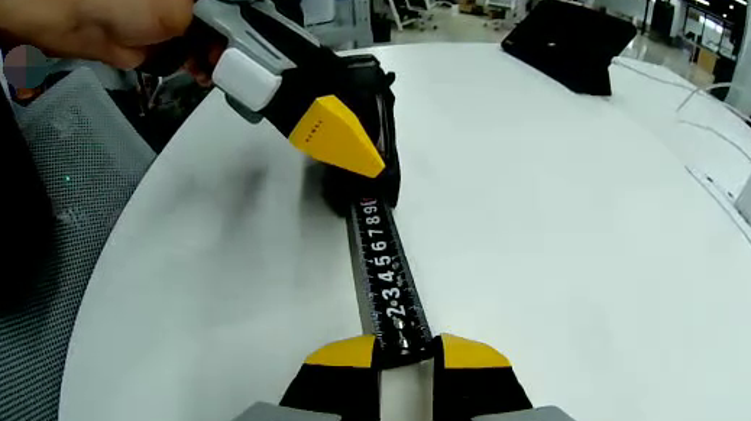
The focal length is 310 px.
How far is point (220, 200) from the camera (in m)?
0.214
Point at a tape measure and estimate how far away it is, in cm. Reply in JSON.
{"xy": [391, 304], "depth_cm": 12.3}
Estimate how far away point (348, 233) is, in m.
0.187
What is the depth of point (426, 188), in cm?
22.0
